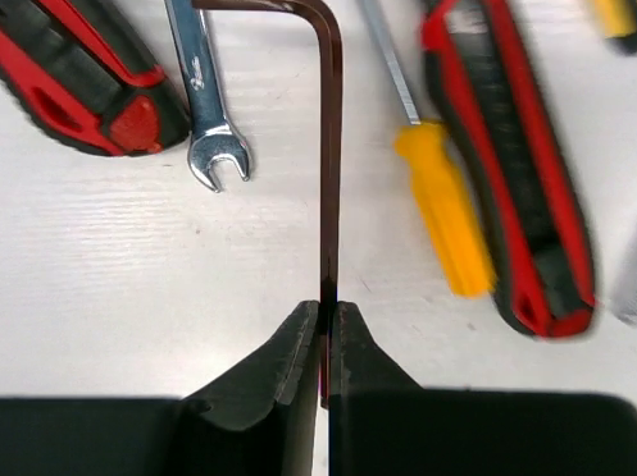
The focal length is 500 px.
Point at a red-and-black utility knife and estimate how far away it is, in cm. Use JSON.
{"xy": [42, 23], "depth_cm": 12.9}
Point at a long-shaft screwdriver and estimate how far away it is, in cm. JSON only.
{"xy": [438, 184], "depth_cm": 16.6}
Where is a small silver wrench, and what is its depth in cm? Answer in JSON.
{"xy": [215, 140], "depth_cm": 16.3}
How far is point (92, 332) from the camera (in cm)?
19.8
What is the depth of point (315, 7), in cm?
12.5
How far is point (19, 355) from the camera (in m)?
0.200
